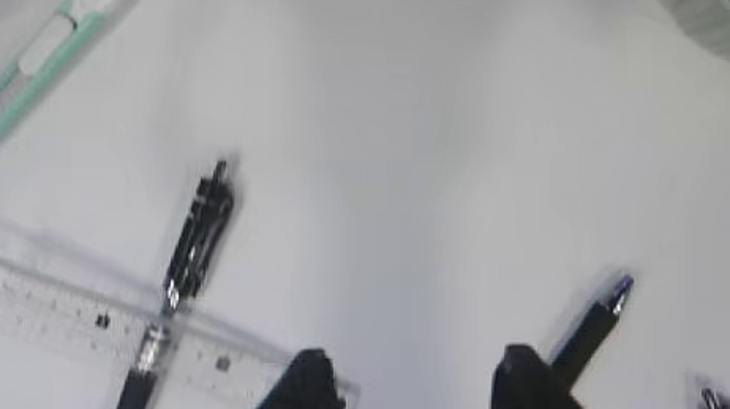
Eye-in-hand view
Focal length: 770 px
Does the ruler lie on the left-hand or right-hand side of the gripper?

left

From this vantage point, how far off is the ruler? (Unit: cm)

approx. 30.9 cm

